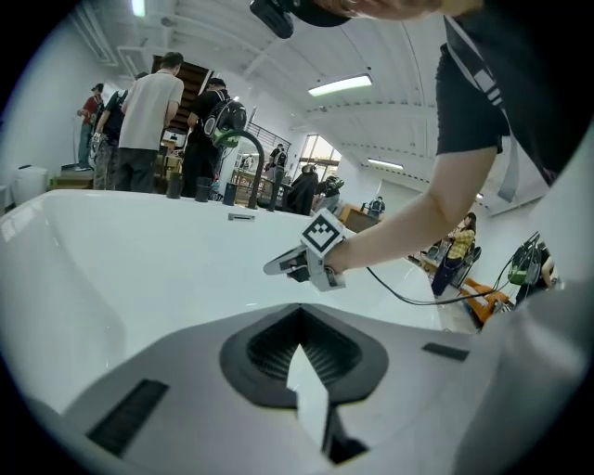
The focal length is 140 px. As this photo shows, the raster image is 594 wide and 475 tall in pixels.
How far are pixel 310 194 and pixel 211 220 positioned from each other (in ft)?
4.47

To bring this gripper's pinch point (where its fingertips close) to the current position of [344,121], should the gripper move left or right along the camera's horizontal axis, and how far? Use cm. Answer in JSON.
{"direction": "right", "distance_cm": 110.4}

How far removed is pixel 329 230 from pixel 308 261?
0.08 metres

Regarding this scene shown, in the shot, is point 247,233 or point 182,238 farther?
point 247,233

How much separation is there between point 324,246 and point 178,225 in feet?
1.38

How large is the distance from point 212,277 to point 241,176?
228.8cm

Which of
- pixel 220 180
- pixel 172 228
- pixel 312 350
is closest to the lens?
pixel 312 350

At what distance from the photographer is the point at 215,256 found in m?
0.43

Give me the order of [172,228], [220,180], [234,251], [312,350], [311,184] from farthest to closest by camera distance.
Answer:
[220,180] > [311,184] > [234,251] > [172,228] > [312,350]

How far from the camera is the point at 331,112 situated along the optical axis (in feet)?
7.77

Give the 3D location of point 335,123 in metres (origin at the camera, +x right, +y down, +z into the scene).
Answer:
(0.946, -2.816, 2.884)

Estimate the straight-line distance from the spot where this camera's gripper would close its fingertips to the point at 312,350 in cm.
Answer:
3.9

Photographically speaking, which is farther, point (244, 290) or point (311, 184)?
point (311, 184)

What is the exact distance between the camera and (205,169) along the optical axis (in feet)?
3.47

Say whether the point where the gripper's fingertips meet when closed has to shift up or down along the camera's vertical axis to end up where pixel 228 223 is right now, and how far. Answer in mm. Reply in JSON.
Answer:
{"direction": "up", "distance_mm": 100}

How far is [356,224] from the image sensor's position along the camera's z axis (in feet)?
6.14

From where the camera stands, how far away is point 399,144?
2565mm

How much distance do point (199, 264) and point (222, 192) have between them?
245.9 centimetres

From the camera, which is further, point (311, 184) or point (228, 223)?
point (311, 184)

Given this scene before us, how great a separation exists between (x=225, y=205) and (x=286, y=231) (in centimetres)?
27.1

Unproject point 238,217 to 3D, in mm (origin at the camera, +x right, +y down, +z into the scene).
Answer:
(-209, -68, 478)

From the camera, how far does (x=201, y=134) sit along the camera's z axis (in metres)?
0.87

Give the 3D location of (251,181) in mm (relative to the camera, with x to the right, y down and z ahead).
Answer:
(-879, -1046, 2484)

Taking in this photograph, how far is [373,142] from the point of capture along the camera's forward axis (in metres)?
3.06

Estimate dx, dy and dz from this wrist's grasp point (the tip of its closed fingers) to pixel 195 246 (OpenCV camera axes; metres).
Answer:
(-0.333, -0.022, 0.279)

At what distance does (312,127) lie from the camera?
3.10 m

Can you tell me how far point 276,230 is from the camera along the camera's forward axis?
57.5 centimetres
